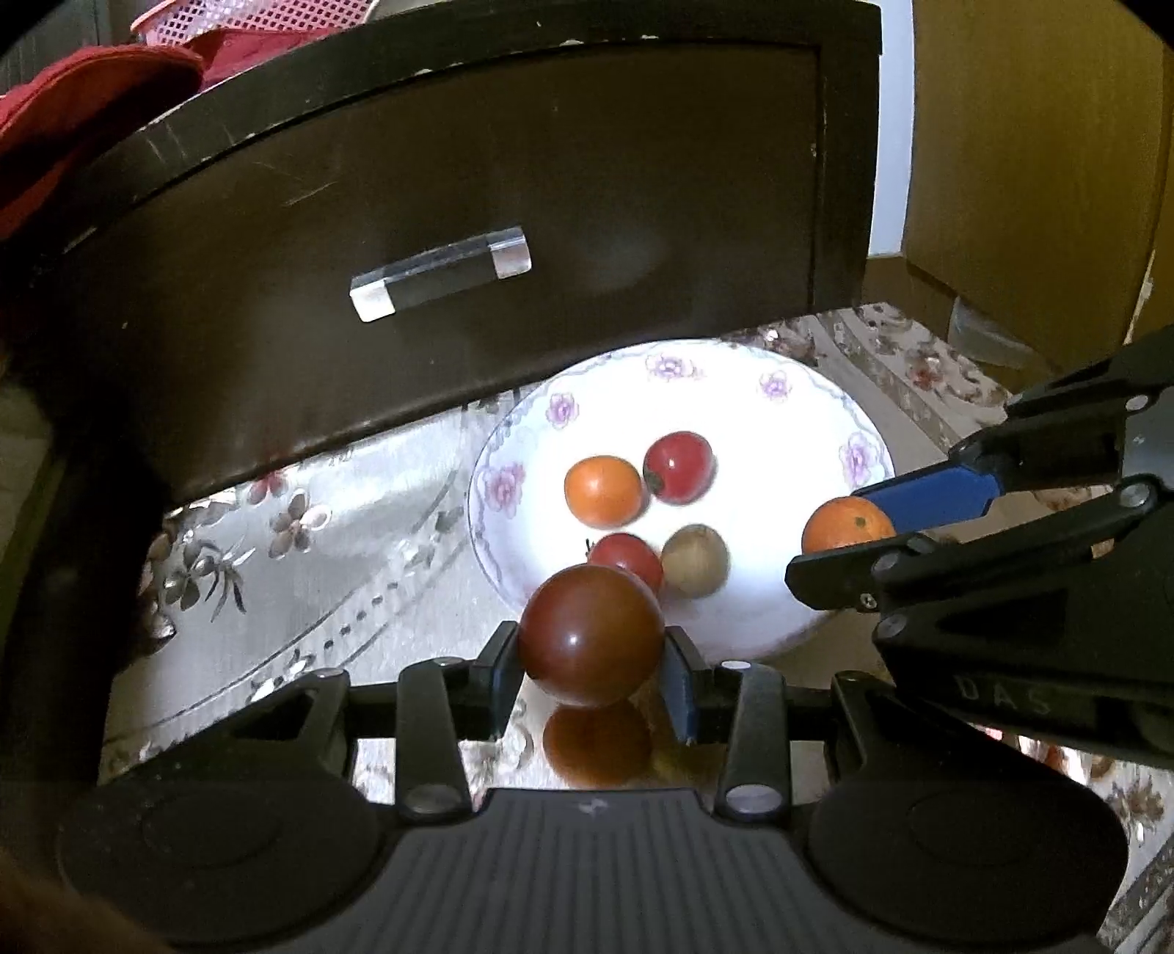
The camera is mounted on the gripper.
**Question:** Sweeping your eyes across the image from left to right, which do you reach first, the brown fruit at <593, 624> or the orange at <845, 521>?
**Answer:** The brown fruit.

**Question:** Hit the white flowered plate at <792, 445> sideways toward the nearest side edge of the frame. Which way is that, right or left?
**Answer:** Right.

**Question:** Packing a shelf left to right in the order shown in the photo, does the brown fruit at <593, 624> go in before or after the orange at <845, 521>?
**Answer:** Before.

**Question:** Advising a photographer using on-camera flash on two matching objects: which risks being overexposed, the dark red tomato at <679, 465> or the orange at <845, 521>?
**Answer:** The orange.

